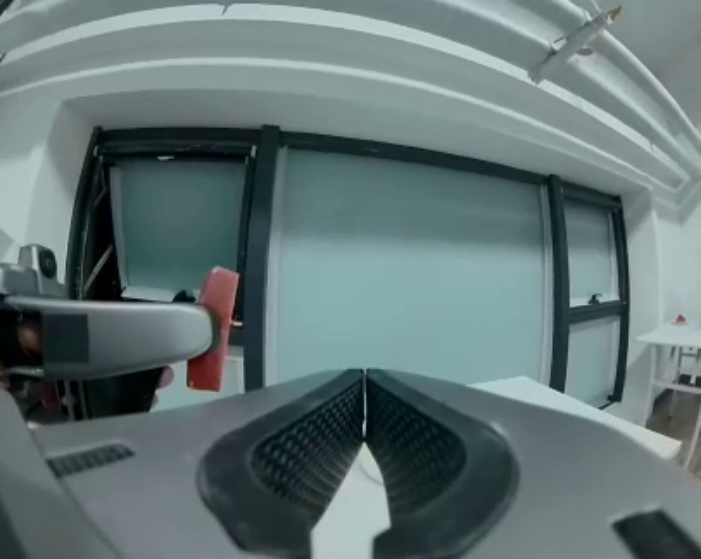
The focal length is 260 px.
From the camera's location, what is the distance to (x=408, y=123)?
2.940 feet

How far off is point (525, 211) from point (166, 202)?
6.070 ft

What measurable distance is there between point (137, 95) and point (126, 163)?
15.19 inches

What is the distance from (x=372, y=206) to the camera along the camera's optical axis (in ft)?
3.669

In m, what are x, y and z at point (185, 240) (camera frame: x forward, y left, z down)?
(0.999, 0.701, -0.150)

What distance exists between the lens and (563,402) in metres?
0.593

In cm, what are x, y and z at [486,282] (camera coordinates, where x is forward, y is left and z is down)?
(124.7, -69.3, 2.5)

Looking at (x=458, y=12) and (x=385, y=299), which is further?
(x=385, y=299)

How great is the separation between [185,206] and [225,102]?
1.543 ft

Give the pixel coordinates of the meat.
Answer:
[221,313]

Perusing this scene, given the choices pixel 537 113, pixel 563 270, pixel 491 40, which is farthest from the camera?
pixel 563 270

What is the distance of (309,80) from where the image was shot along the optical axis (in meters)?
0.735

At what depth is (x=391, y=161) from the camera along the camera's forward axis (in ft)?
3.704

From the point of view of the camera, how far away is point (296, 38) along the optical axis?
0.662 metres

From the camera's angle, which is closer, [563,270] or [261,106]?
[261,106]

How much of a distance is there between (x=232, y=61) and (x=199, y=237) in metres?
0.701

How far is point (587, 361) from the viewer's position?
143.7 cm

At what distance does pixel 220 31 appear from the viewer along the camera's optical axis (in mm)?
594
